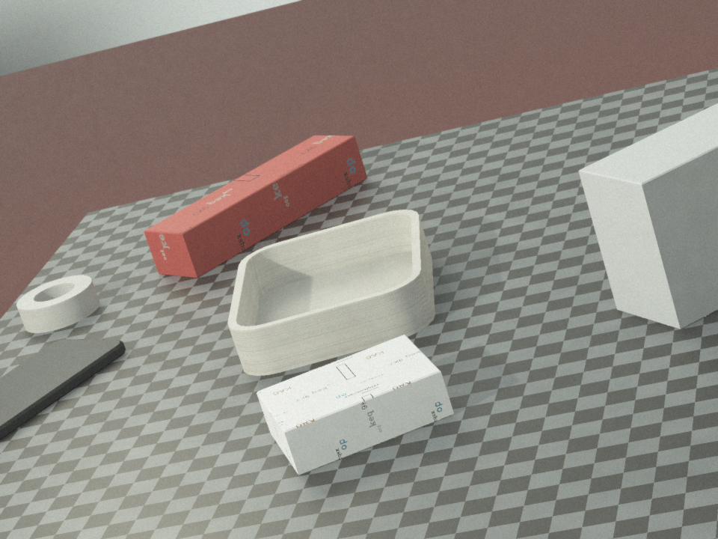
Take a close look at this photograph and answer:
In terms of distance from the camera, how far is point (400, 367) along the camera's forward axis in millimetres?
1257

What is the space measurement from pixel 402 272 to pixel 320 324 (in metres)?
0.124

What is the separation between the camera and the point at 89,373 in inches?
58.21

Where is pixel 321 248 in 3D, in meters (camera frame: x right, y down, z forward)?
(-0.026, -0.015, 1.521)

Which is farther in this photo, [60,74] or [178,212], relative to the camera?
[60,74]

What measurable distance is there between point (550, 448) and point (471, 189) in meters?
0.474

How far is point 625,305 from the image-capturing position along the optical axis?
1.304 meters

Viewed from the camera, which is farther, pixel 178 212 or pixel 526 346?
pixel 178 212

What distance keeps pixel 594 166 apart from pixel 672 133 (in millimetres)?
54

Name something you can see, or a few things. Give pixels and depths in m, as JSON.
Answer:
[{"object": "tray", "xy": [330, 281], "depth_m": 1.508}]

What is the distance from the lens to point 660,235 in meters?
1.243

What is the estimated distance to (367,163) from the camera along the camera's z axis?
175.5 cm

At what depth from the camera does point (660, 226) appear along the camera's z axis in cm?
124.2

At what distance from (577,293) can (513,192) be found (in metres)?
0.231

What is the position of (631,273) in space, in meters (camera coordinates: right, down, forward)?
(0.160, 0.002, 1.283)

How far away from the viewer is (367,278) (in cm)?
149.1

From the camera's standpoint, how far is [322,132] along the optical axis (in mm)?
4899

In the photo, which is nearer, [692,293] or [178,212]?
[692,293]
